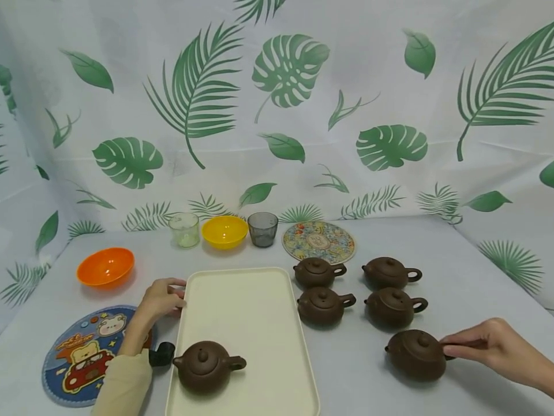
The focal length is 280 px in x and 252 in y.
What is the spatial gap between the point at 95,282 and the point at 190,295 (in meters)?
0.21

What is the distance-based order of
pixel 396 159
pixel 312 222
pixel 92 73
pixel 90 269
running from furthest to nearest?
pixel 312 222 → pixel 396 159 → pixel 90 269 → pixel 92 73

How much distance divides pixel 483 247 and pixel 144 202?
813mm

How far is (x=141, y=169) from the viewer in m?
0.61

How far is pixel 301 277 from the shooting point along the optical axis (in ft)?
1.86

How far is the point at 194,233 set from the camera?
2.118ft

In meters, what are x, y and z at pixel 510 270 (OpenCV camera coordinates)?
(0.495, 0.147, 0.656)

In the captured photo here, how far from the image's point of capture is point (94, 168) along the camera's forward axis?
1.919ft

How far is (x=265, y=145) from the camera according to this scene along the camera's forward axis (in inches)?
23.53

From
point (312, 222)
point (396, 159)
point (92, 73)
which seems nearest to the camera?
point (92, 73)

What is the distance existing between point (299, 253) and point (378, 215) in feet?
0.92

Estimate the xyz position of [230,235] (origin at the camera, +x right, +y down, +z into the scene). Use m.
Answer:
(-0.116, 0.076, 0.678)

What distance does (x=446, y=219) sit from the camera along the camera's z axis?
795mm

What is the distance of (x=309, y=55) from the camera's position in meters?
0.51

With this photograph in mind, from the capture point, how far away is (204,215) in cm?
73.4

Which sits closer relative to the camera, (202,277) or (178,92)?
(178,92)

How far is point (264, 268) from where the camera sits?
0.61 meters

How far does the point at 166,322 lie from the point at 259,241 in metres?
0.28

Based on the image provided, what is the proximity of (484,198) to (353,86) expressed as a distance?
1.346 ft

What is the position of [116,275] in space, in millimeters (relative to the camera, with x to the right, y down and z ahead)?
(-345, 161, 565)

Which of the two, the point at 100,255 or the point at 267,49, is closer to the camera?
the point at 267,49

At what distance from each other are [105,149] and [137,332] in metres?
0.41

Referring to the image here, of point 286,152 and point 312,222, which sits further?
point 312,222
